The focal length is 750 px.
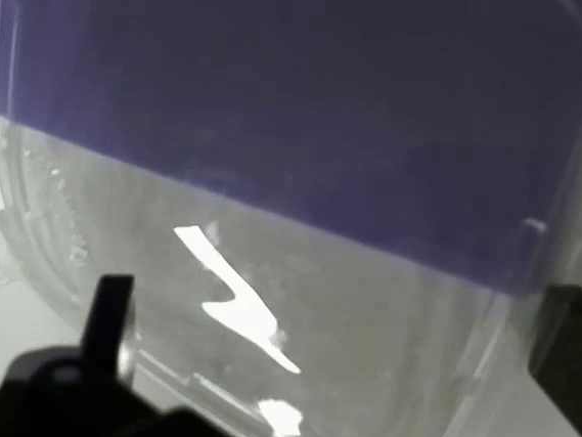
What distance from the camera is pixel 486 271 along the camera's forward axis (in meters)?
0.186

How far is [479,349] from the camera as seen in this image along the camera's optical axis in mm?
187

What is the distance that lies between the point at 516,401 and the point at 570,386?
0.102ft

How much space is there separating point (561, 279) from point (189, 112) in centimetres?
11.2

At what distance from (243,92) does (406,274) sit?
0.069m

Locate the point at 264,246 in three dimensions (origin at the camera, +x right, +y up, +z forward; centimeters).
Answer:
(-0.8, -0.8, 21.3)

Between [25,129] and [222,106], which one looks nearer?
[222,106]

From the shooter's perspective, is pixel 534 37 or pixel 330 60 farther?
pixel 330 60

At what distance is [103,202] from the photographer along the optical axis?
0.241 m

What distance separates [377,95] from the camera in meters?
0.197

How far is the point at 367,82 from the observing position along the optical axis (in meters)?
0.199

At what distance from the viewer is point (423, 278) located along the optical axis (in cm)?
19.2

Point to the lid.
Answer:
(256, 107)

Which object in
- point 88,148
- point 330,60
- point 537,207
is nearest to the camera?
point 537,207

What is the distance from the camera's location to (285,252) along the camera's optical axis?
0.689 ft

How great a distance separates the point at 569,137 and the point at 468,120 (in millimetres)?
22

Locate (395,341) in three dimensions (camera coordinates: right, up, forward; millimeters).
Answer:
(26, -31, 196)

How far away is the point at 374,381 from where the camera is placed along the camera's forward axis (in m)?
0.198
